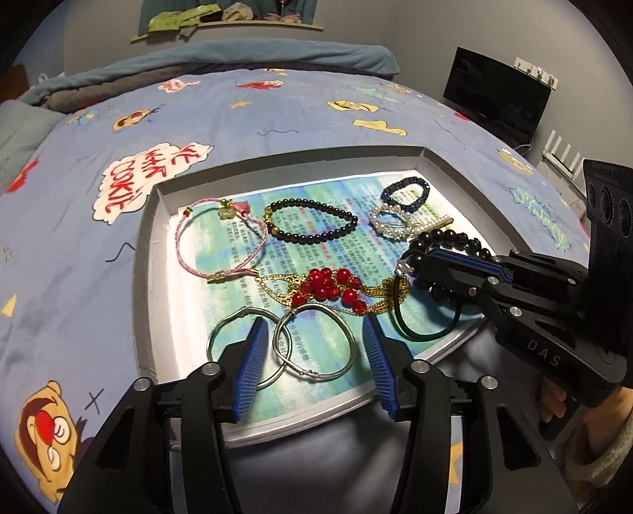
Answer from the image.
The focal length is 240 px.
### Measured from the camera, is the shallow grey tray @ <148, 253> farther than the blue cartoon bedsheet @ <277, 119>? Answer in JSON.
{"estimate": false}

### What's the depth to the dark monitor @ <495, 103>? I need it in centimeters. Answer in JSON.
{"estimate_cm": 94.2}

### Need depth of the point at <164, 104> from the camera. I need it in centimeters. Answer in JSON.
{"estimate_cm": 39.2}

